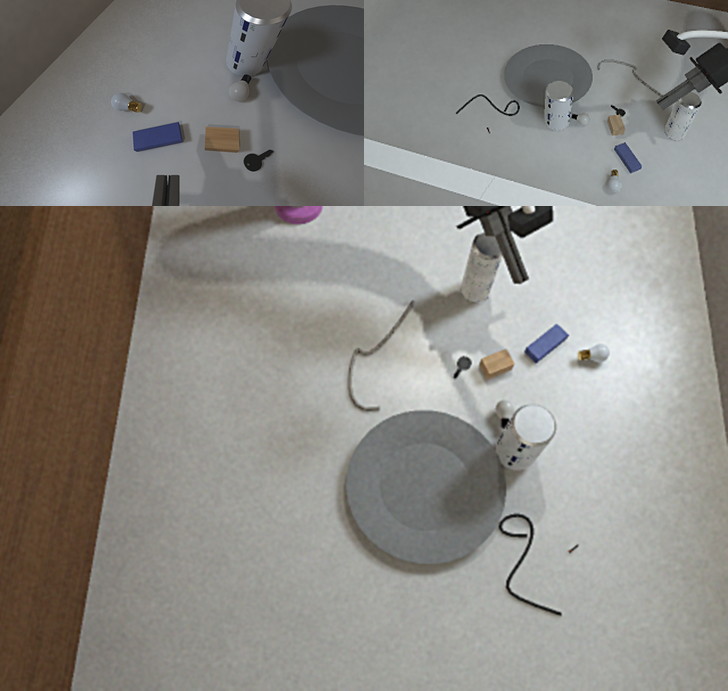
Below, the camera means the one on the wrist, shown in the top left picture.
> How far apart are the jaw tips and the block at (157,137)? Roughly is fine. Spell it out.
one hundred forty-two millimetres
> The can at (254,33) sideways from the fingers: how far? Roughly is fine. Spell it out.
one hundred one millimetres to the right
> I need to line up with the plate at (323,65). How far sideways? Roughly is fine. Spell it out.
two hundred forty-nine millimetres to the right
> Estimate how far from the lens the bulb at (125,103) is. Roughly is fine. Spell it out.
two hundred ninety-seven millimetres
> L/R offset to the bulb at (125,103) from the tips? Roughly is fine. Spell it out.
eighty-three millimetres to the left
> Looking through the wrist camera, do I go up or down to face the plate at (323,65) head-on?
up
> Does the key at (256,160) lie on the left-hand or right-hand side of the gripper?
right
